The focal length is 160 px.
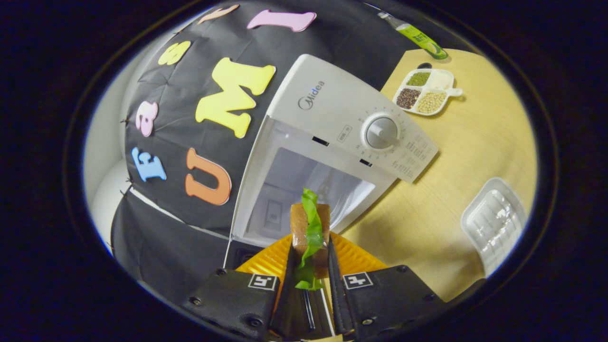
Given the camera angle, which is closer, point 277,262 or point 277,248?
point 277,262

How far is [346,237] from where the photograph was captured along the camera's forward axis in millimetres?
339

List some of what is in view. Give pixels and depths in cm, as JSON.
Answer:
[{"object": "microwave", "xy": [332, 137], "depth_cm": 15.5}, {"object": "sandwich", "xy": [309, 227], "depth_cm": 11.5}]

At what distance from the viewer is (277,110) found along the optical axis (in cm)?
13.2

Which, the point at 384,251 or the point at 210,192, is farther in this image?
the point at 210,192

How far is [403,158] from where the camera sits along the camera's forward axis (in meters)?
0.18

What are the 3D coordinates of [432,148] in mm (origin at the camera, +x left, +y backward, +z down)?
(-196, -171, -46)

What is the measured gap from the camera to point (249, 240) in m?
0.32

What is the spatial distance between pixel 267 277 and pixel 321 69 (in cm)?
18.3

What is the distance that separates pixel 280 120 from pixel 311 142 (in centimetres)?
5.9

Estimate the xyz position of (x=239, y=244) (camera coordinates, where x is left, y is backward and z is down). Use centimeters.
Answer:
(15.8, -29.7, 18.4)

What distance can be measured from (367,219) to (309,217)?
238mm

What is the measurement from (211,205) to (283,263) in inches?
36.27

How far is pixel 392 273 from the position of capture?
0.06 metres

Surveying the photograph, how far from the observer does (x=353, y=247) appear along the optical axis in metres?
0.10

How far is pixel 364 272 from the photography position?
63 mm

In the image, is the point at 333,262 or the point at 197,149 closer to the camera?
the point at 333,262

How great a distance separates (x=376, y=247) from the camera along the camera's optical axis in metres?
0.25
